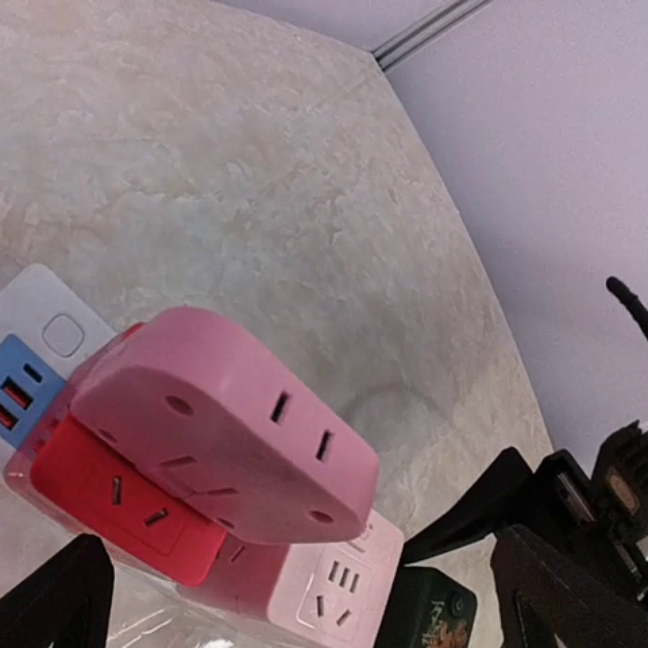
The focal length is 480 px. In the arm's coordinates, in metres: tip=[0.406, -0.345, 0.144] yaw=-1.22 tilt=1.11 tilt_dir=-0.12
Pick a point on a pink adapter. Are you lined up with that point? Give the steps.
Pink adapter: pixel (253, 482)
Where the gripper would land, going straight down: (200, 557)
Error right in the image ≈ -0.007 m (as if seen from straight overhead; perspective puts the point's pixel right of the landing spot)
Error up in the image ≈ 0.019 m
Image right, in the arm's axes = (cos(yaw), sin(yaw)) = (cos(-1.22), sin(-1.22)) = (0.344, -0.939)
Image up, in the arm's axes = (-sin(yaw), cos(yaw)) = (0.939, 0.344)
Move = error right · image right + error up · image up = -0.007 · (0.344, -0.939) + 0.019 · (0.939, 0.344) = (0.015, 0.013) m
Goal = tip + move = (0.406, -0.345) + (0.015, 0.013) = (0.421, -0.332) m
Distance to move = √(0.015² + 0.013²) = 0.01985 m
Lined up (within 0.02 m)? 0.01985 < 0.02, so yes
